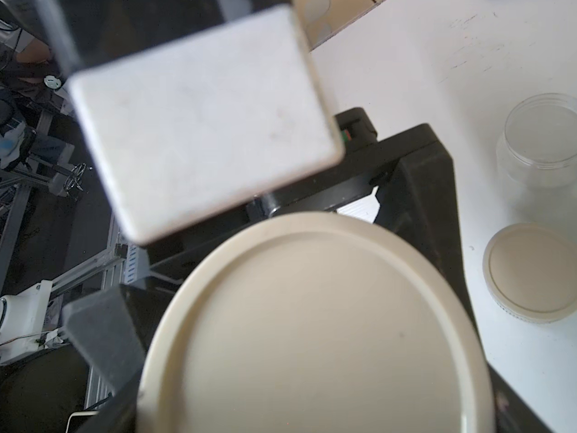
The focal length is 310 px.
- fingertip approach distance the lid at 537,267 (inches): 5.9
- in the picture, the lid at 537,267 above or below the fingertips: above
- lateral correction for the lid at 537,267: right
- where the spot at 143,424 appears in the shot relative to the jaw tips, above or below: below
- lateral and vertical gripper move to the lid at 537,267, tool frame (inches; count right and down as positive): 7.7, 3.7
